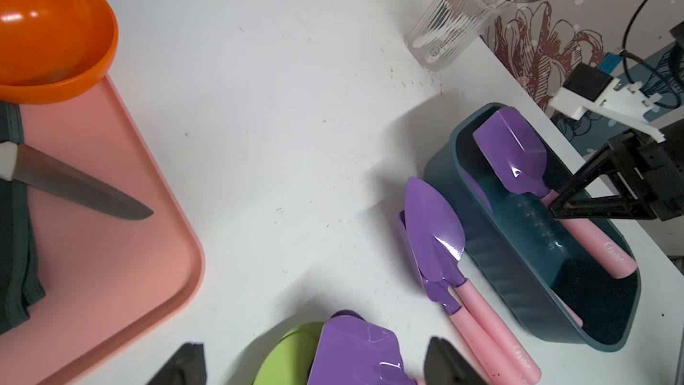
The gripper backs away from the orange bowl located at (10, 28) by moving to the right.
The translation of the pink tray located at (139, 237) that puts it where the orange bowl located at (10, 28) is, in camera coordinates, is 10.1 cm to the left, 15.1 cm up and 0.2 cm forward.
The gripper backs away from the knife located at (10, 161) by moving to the right.
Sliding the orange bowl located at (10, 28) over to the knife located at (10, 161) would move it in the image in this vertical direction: down.
